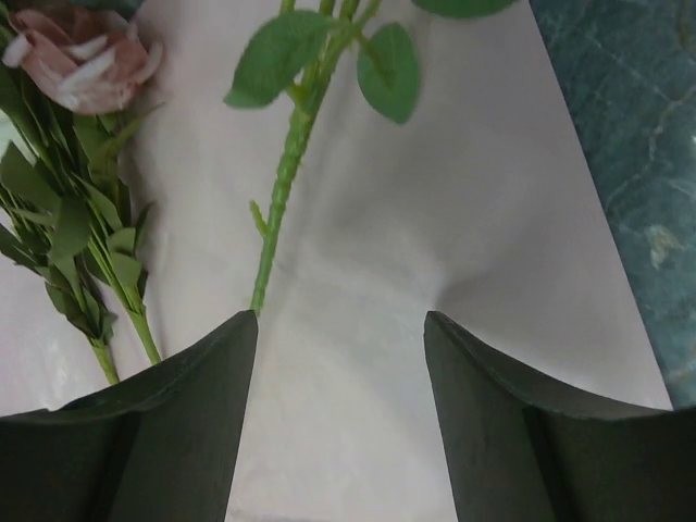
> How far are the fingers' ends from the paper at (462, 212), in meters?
About 0.055 m from the paper at (462, 212).
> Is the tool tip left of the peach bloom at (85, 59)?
No
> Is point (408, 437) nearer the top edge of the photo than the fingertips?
No.
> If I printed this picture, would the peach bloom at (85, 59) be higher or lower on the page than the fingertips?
The peach bloom at (85, 59) is higher in the picture.
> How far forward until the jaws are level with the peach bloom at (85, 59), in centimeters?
About 6.7 cm, forward only.
